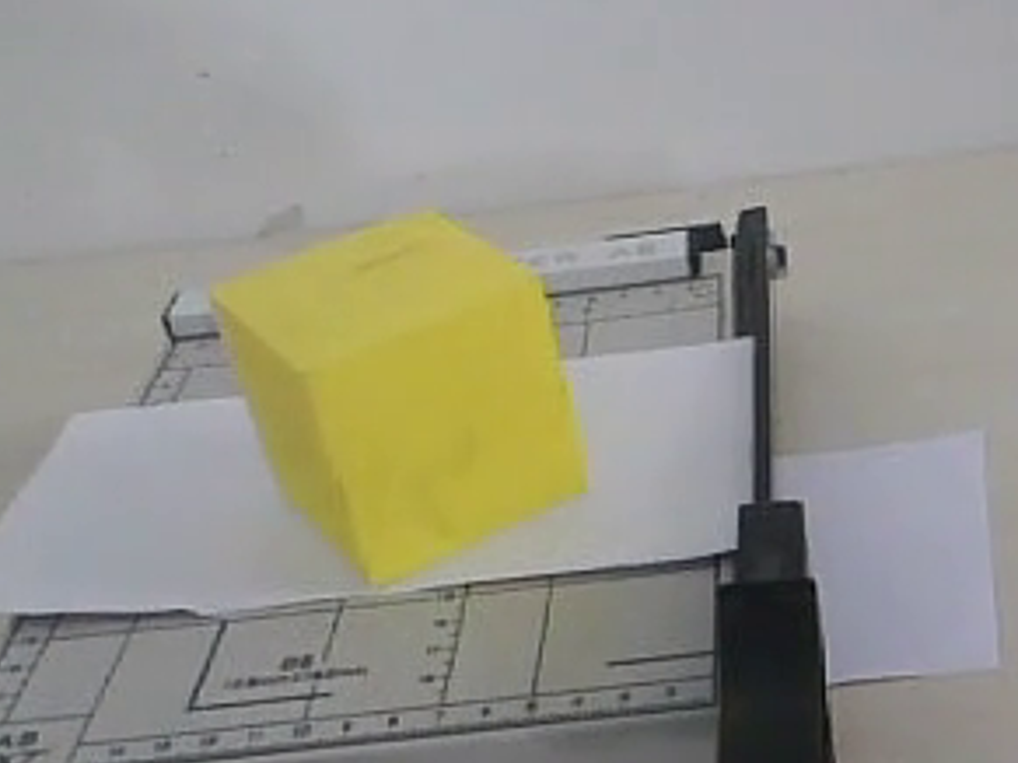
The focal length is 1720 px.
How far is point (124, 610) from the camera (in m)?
0.415
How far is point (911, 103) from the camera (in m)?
0.649
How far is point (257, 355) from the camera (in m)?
0.402
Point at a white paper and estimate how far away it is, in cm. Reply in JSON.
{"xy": [152, 509], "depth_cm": 45.2}
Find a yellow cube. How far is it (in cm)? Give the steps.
Location: (393, 344)
Opposite edges: (354, 236), (469, 544)
Size in the image = sqrt((469 - 354)**2 + (544 - 236)**2) = 329 px
Real size ~ 8.1 cm
Depth = focal length * real size / size in the image = 1720 * 8.1 / 329 = 42.3 cm
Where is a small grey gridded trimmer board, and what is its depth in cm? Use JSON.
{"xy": [515, 712], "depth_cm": 36.8}
